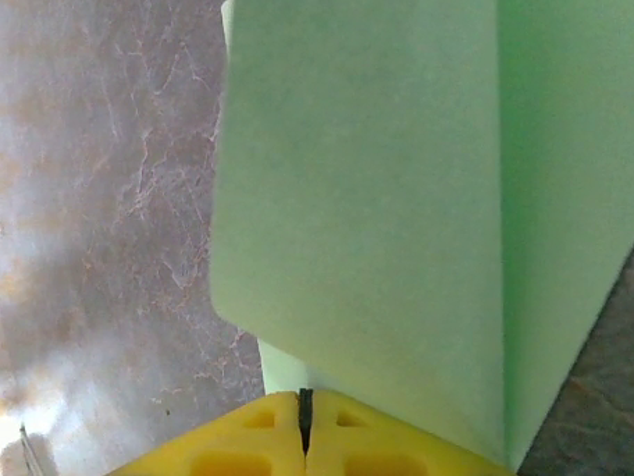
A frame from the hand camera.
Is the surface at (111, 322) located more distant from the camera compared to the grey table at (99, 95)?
yes
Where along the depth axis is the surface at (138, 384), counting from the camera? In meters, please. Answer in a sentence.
The surface at (138, 384) is at a depth of 0.198 m.
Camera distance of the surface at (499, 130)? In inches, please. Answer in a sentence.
Looking through the camera, the surface at (499, 130) is about 2.3 in away.
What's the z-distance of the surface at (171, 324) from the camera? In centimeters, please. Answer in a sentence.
The surface at (171, 324) appears at a camera distance of 15.7 cm.
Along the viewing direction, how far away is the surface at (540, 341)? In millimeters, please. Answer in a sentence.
The estimated depth of the surface at (540, 341) from the camera is 61 mm.
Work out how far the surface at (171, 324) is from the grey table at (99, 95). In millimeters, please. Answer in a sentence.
The distance from the surface at (171, 324) to the grey table at (99, 95) is 76 mm.
